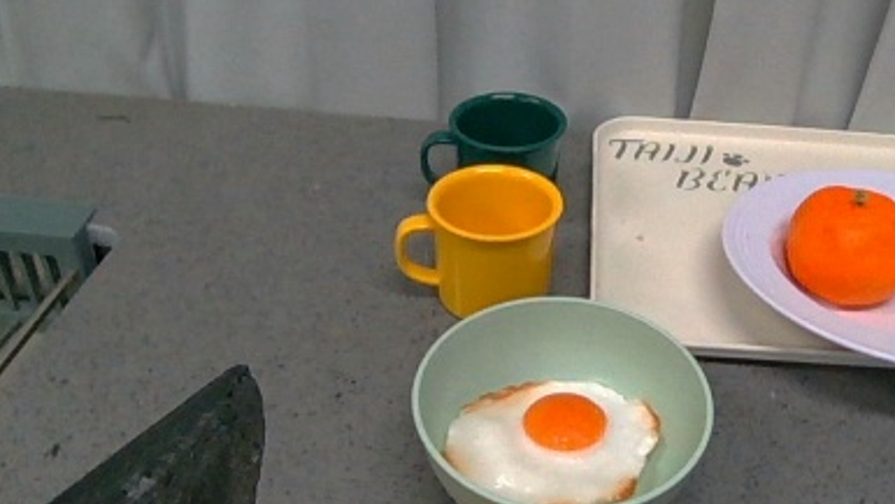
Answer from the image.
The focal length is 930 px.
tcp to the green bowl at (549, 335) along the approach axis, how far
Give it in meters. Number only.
0.301
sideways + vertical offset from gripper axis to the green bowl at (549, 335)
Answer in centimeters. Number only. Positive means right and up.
[-1.3, -21.3]
